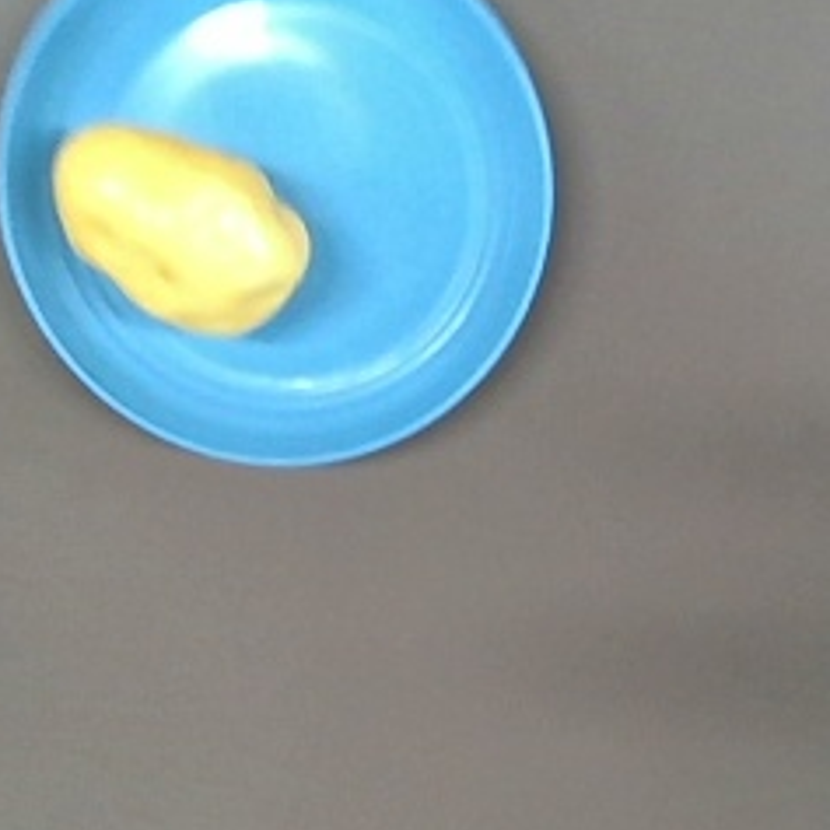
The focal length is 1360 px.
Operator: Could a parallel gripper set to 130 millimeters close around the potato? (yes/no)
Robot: Yes.
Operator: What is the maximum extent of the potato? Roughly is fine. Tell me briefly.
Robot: Around 88 millimeters, longest side.
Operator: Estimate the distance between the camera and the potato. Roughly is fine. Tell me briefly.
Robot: Looks like 451 millimeters.
